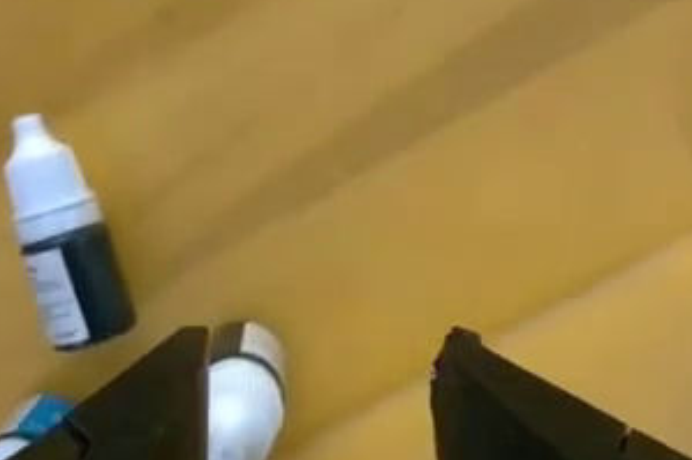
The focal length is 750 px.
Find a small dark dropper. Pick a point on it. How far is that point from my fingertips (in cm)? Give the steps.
Where the fingertips would meet: pixel (335, 372), depth ~ 11.0 cm
Small dark dropper: pixel (70, 250), depth ~ 15.9 cm
Forward = object depth - fingertip depth = 15.9 - 11.0 = 4.9 cm
Right of the fingertips ~ -5.1 cm
Down from the fingertips ~ -1.7 cm
Total distance = sqrt(forward**2 + right**2 + down**2) = sqrt(4.9**2 + (-5.1)**2 + (-1.7)**2) = 7.3 cm
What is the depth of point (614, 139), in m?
0.17
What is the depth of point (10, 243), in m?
0.18
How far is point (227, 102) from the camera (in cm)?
17.0
